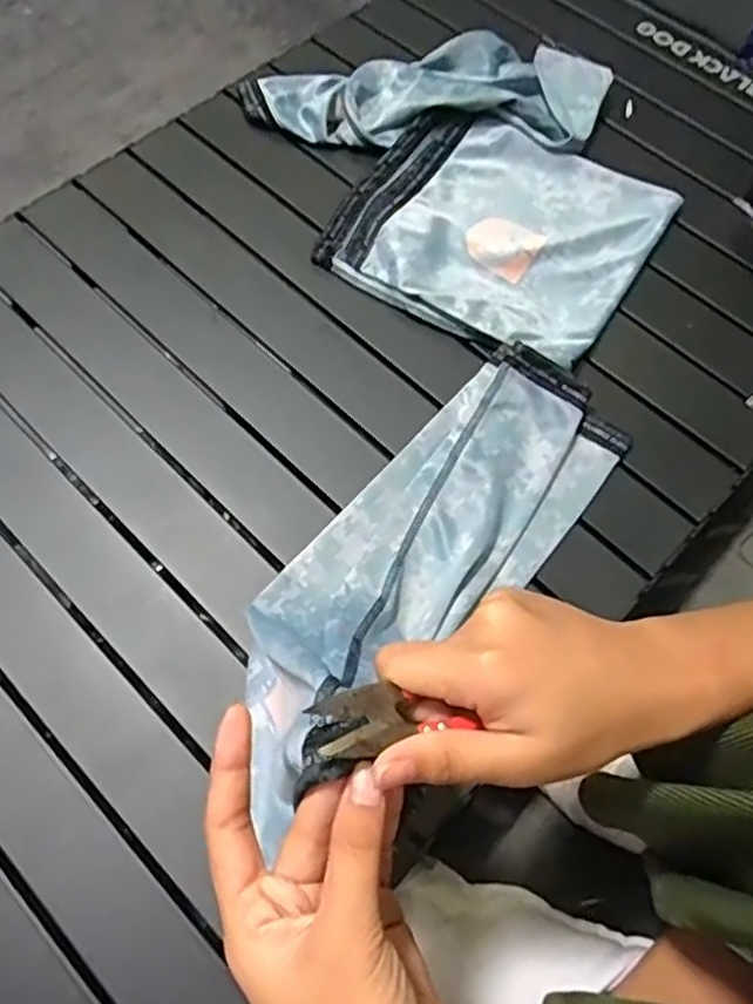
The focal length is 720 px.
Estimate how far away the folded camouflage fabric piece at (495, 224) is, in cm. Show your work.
Edge pixels: (363, 179), (627, 290)
Physical size ≈ 24.6 cm
Size in the image = √((627 - 363)² + (290 - 179)²) = 286 px
Distance from the camera = focal length × physical size / size in the image = 720 × 24.6 / 286 = 61.9 cm
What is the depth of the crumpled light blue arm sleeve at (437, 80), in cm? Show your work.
Edge pixels: (238, 85), (609, 90)
Physical size ≈ 34.7 cm
Size in the image = √((609 - 238)² + (90 - 85)²) = 371 px
Distance from the camera = focal length × physical size / size in the image = 720 × 34.7 / 371 = 67.3 cm
